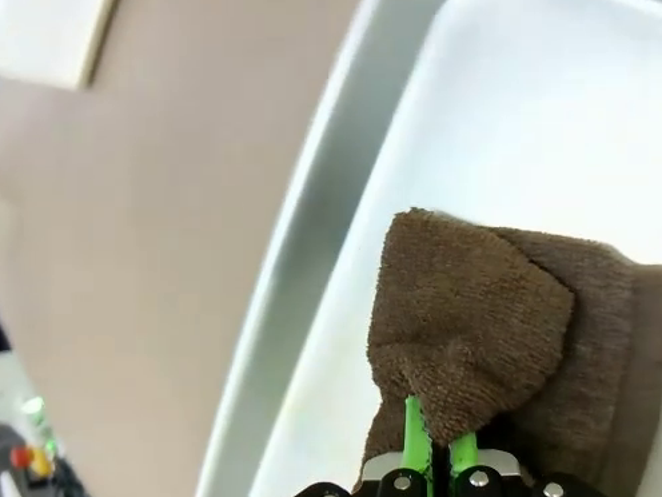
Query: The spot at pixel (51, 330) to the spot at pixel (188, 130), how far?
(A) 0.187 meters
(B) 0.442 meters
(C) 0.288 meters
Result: (C) 0.288 meters
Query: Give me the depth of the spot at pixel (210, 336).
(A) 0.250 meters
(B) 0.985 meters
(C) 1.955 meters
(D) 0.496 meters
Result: (A) 0.250 meters
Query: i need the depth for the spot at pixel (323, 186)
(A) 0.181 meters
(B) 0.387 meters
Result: (A) 0.181 meters
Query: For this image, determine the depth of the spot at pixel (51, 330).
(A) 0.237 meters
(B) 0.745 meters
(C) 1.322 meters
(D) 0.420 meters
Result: (D) 0.420 meters
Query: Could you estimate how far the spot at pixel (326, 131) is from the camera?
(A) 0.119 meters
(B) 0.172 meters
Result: (B) 0.172 meters
